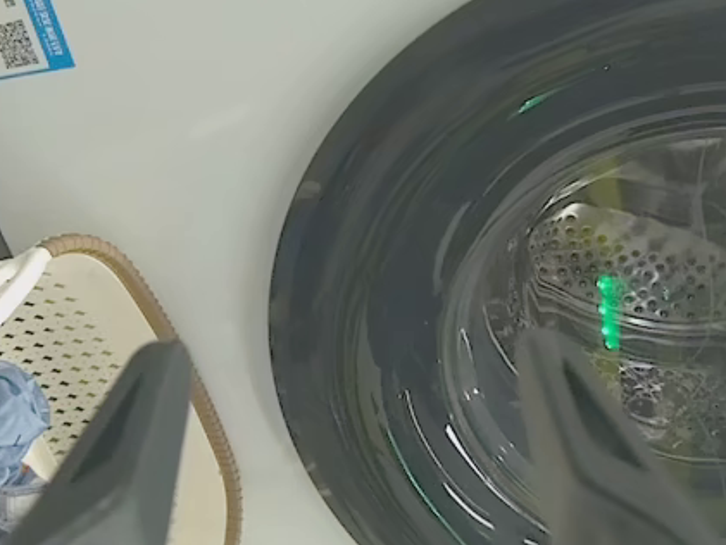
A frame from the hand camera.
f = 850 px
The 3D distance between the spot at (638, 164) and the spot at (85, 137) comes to 304 mm.
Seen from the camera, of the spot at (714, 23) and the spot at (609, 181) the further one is the spot at (609, 181).
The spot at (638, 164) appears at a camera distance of 446 mm.
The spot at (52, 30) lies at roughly 447 mm from the camera.
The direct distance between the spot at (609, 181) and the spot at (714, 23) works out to 121 mm.
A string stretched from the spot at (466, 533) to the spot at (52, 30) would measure 381 mm.
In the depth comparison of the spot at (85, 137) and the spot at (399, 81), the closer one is the spot at (399, 81).
